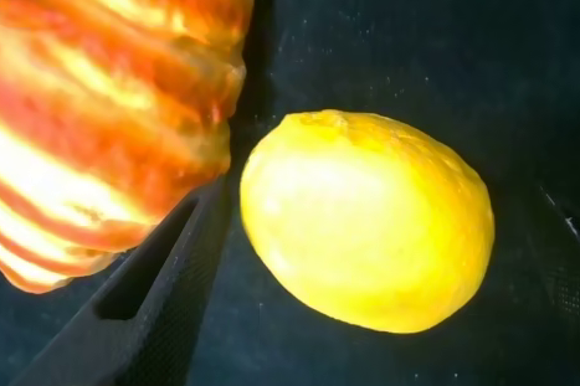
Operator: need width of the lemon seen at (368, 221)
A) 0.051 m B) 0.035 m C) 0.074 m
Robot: C)
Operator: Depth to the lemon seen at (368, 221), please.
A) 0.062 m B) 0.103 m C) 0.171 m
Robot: B)
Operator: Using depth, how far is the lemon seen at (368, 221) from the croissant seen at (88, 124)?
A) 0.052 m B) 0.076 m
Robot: B)
